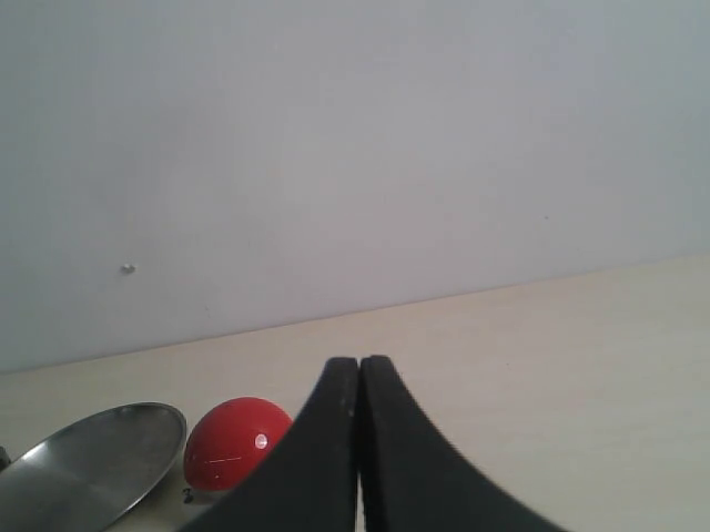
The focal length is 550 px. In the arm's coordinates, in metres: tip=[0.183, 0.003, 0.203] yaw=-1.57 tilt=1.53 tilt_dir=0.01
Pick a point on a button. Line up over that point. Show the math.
Button: pixel (235, 443)
Where the gripper would land: below the picture
Gap right in the picture ~ -0.135 m
Gap up in the picture ~ 0.224 m
Picture right, in the arm's axes = (cos(yaw), sin(yaw)) = (cos(-1.57), sin(-1.57)) = (0.001, -1.000)
Picture up, in the arm's axes = (-sin(yaw), cos(yaw)) = (1.000, 0.001)
Move = gap right * picture right + gap up * picture up = -0.135 * (0.001, -1.000) + 0.224 * (1.000, 0.001) = (0.224, 0.135) m
Goal = tip + move = (0.183, 0.003) + (0.224, 0.135) = (0.407, 0.138) m
Length of the move = sqrt(0.224**2 + 0.135**2) = 0.262 m
Lined up before moving (within 0.02 m)? 0.262 >= 0.02, so no
